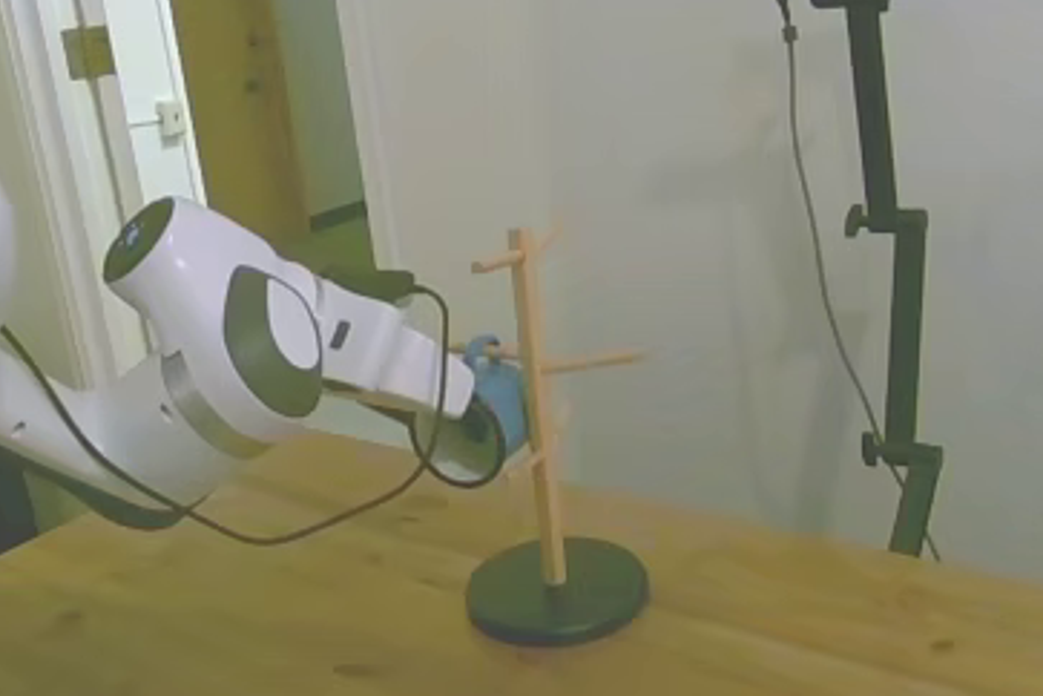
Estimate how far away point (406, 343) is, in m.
0.799
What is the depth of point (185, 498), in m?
0.731
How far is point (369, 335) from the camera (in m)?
0.785
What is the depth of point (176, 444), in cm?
69.5
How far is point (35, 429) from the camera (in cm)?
67.3
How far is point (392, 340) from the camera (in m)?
0.786
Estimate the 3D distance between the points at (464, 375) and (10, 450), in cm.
31.3
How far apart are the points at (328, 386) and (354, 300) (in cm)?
6.4
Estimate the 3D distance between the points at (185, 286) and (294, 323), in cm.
7.2
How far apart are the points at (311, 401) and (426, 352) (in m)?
0.116
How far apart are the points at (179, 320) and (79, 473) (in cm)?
11.5
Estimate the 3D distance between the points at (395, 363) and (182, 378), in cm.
16.5
